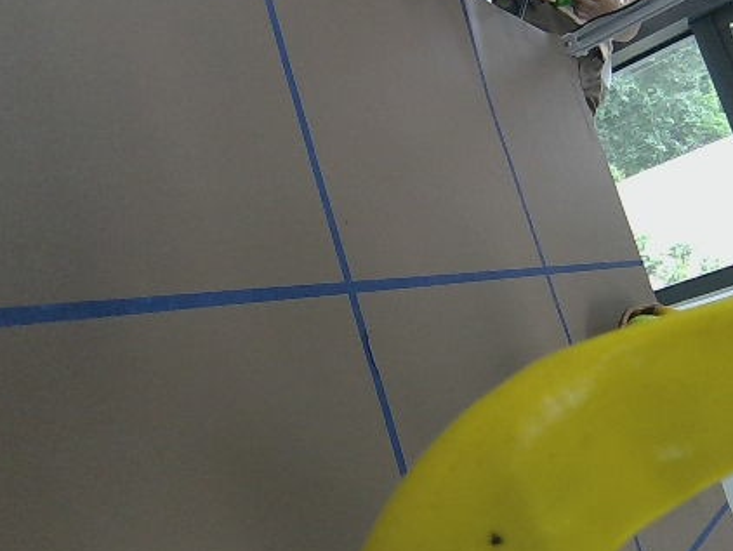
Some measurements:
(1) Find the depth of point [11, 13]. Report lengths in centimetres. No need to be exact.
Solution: 48 cm or so.
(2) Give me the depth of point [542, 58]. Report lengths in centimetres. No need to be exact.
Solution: The depth is 124 cm.
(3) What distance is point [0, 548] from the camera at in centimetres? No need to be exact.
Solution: That's 38 cm.
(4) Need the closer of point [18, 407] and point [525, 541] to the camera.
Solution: That would be point [525, 541].
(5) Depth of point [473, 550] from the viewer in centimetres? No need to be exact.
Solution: I'd say 16 cm.
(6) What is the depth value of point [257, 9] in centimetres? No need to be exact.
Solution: Its depth is about 68 cm.
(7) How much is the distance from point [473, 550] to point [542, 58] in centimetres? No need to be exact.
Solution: That's roughly 117 cm.
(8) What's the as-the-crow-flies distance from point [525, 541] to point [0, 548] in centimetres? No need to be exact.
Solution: approx 31 cm
